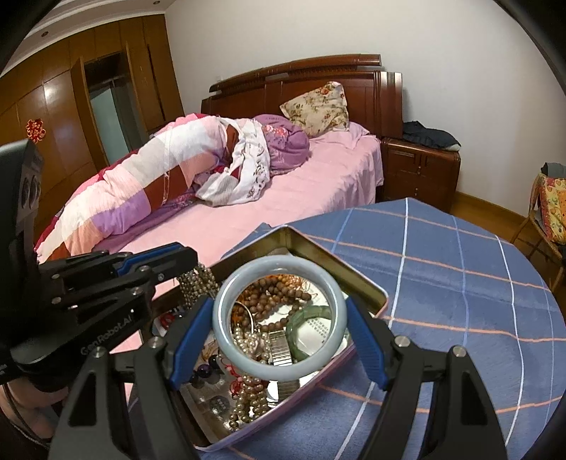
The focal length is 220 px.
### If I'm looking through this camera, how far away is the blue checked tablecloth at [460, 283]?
approximately 7.4 inches

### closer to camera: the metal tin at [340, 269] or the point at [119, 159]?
the metal tin at [340, 269]

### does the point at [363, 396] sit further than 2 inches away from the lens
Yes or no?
yes

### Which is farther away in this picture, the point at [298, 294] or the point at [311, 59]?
the point at [311, 59]

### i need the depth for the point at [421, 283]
approximately 8.1 inches

